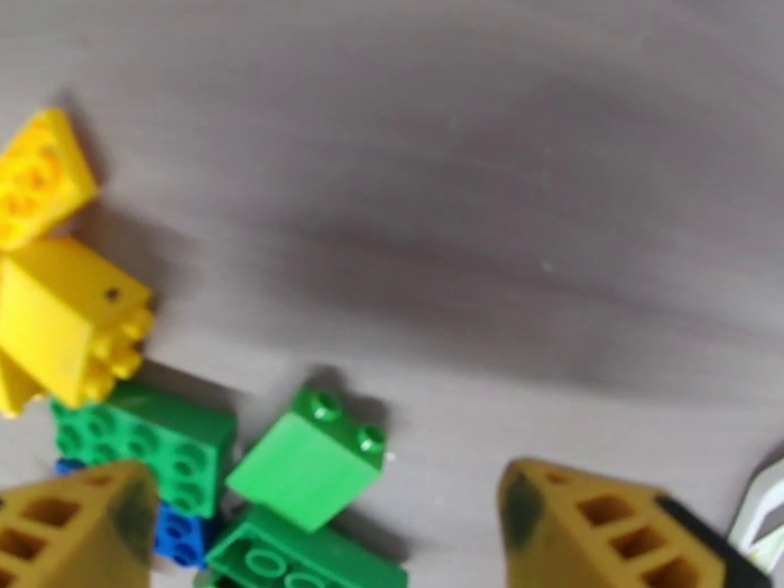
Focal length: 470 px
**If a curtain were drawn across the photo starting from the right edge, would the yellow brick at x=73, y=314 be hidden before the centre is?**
no

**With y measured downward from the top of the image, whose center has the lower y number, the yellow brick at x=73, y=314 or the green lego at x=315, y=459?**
the yellow brick

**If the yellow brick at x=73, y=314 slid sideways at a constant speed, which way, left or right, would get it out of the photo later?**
right

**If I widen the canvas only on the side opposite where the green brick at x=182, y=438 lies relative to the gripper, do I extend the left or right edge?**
right

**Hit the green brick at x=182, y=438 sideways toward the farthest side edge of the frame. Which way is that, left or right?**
right

